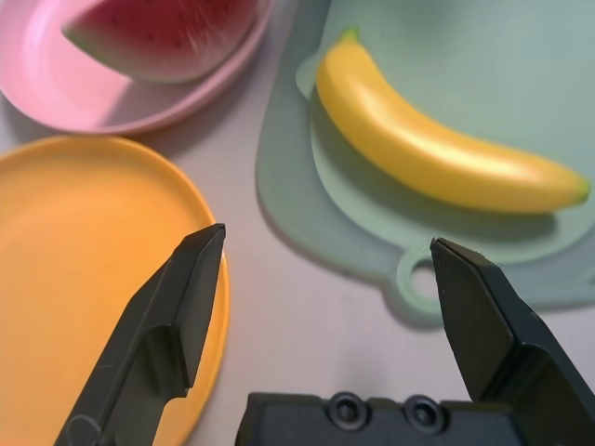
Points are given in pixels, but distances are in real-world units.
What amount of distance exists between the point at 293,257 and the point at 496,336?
129 millimetres

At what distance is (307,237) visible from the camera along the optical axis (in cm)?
20.5

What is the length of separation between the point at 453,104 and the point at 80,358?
25.6cm

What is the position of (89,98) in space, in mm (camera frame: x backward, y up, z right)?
(-250, 87, -141)

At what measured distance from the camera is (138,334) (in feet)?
0.245

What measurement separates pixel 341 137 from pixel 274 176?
0.046 metres

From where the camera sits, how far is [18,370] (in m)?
0.202

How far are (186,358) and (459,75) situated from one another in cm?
22.0

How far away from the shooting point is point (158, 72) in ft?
0.714

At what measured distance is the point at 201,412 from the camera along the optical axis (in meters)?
0.184

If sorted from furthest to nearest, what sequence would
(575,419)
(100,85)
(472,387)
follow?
(100,85) > (472,387) > (575,419)

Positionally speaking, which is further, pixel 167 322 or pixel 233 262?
pixel 233 262

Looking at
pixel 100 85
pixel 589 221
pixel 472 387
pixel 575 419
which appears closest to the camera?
pixel 575 419

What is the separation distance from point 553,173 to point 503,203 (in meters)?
0.024

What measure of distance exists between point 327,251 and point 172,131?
0.131 metres

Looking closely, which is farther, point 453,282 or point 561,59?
point 561,59

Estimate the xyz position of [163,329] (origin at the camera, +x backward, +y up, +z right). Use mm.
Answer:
(-78, -22, -28)

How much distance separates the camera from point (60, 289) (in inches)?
8.47

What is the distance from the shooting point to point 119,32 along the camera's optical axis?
190 mm

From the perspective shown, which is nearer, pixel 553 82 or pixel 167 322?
pixel 167 322

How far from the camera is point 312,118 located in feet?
0.742

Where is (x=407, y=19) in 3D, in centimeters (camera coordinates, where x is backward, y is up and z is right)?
(-23.7, 13.4, 7.3)

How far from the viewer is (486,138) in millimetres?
206
